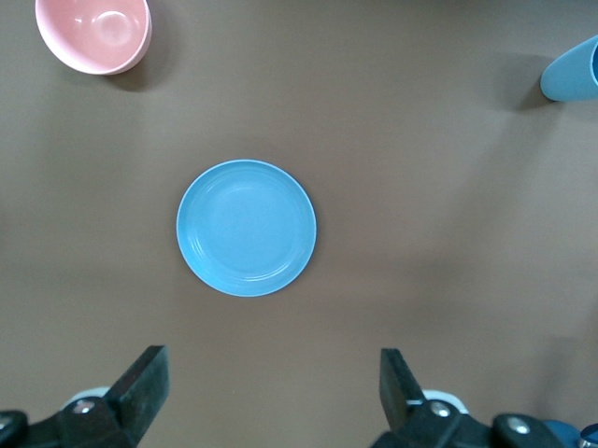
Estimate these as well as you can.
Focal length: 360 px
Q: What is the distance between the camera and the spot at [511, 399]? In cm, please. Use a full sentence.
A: The camera is separated from the spot at [511, 399] by 59.1 cm.
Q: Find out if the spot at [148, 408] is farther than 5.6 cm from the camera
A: yes
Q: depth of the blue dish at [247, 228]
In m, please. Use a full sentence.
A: The distance between the lens and the blue dish at [247, 228] is 0.537 m.
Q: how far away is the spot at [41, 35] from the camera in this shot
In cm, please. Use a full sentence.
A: In this image, the depth of the spot at [41, 35] is roughly 44.6 cm.
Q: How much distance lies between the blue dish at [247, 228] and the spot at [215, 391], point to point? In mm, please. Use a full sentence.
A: The direct distance between the blue dish at [247, 228] and the spot at [215, 391] works out to 275 mm.
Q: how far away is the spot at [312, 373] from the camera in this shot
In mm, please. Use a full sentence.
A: In camera coordinates, the spot at [312, 373] has a depth of 578 mm.
